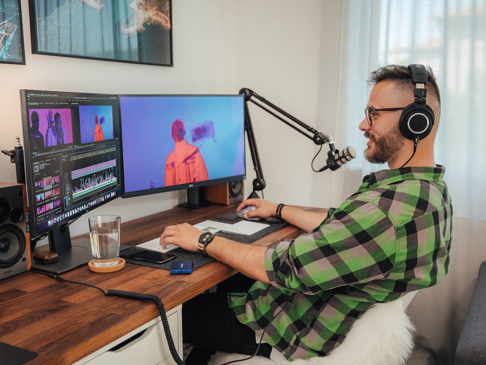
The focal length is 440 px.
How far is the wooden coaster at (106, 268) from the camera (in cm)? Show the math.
Edges: (88, 267), (125, 264)
Real size across the line of sight ≈ 10.0 cm
Size in the image = √((125 − 88)² + (267 − 264)²) = 37 px
Depth = focal length × real size / size in the image = 440 × 10.0 / 37 = 118.9 cm
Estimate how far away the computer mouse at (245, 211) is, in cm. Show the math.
Edges: (235, 214), (261, 218)
Real size across the line of sight ≈ 10.6 cm
Size in the image = √((261 − 235)² + (218 − 214)²) = 26 px
Depth = focal length × real size / size in the image = 440 × 10.6 / 26 = 179.4 cm
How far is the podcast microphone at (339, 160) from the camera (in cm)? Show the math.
Edges: (318, 171), (354, 149)
Real size across the line of sight ≈ 17.6 cm
Size in the image = √((354 − 318)² + (171 − 149)²) = 42 px
Depth = focal length × real size / size in the image = 440 × 17.6 / 42 = 184.4 cm
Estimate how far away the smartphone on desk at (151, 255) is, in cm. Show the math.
Edges: (122, 251), (173, 259)
Real size across the line of sight ≈ 15.6 cm
Size in the image = √((173 − 122)² + (259 − 251)²) = 52 px
Depth = focal length × real size / size in the image = 440 × 15.6 / 52 = 132.0 cm
